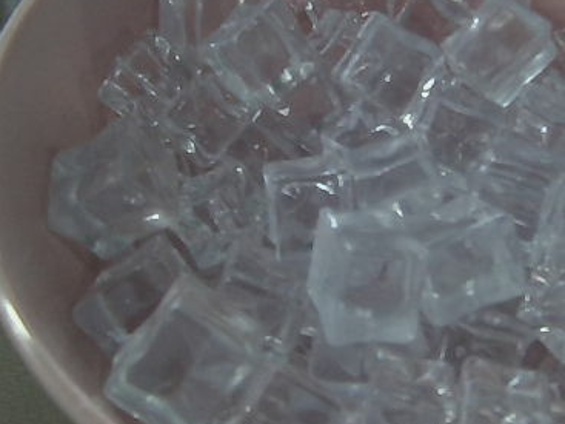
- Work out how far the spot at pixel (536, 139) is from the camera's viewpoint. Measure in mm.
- The camera is 193 millimeters from the spot at pixel (536, 139).
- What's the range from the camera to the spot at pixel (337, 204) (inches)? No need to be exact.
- Estimated at 7 inches.
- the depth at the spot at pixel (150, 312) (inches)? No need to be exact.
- That's 6 inches.
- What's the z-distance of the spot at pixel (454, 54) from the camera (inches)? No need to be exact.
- Around 8 inches.
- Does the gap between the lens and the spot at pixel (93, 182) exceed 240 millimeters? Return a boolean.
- false
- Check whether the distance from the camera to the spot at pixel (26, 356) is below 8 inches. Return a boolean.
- true
